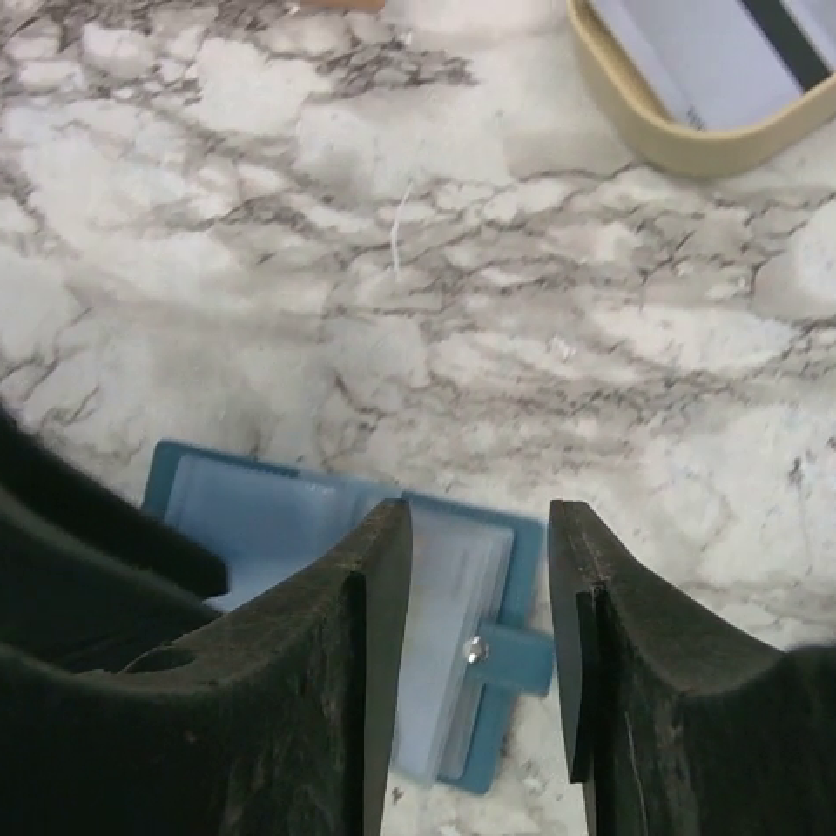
Query: Estimate the distance between the camera and the beige oval tray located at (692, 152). Give it in inches. Reply in plain English.
Result: 10.7in from the camera.
Query: Measure the sideways offset of the beige oval tray from the jaws. Give it in inches. Reply in plain English.
Result: From here, 2.8in to the right.
